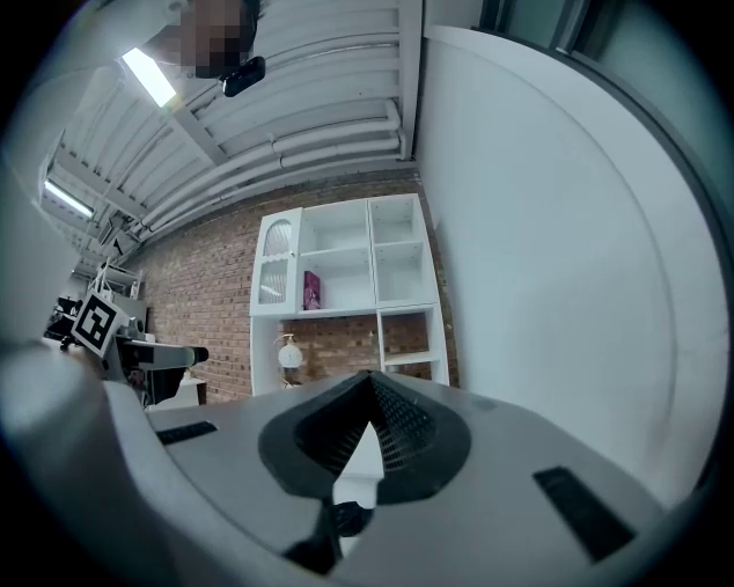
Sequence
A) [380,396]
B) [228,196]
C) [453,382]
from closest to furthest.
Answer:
[380,396], [453,382], [228,196]

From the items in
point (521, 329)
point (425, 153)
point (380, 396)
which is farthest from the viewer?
point (425, 153)

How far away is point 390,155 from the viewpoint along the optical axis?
1.215 meters

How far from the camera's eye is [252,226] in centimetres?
142.7

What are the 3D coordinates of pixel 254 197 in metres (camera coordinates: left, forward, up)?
(1.207, 1.525, 1.008)

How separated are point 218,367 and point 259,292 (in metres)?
0.960

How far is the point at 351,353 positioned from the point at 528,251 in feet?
3.450

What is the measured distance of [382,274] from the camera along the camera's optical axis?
1.094 m

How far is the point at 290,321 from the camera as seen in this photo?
1.191m

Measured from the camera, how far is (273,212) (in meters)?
1.431

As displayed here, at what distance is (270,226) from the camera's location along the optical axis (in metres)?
0.994

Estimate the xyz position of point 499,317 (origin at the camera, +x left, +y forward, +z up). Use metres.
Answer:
(-0.503, 0.563, -0.097)

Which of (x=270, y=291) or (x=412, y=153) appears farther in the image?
(x=412, y=153)

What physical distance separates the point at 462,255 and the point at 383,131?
3.804 feet

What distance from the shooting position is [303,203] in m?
1.408

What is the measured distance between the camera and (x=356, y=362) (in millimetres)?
1090

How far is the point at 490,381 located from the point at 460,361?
0.350 m

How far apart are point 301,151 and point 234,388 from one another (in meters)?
2.034

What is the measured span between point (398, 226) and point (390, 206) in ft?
0.612

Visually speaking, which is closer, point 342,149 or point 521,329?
point 521,329

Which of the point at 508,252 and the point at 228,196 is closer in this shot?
the point at 508,252

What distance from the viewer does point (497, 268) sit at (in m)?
0.554

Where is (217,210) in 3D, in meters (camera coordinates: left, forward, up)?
(1.790, 1.581, 0.970)
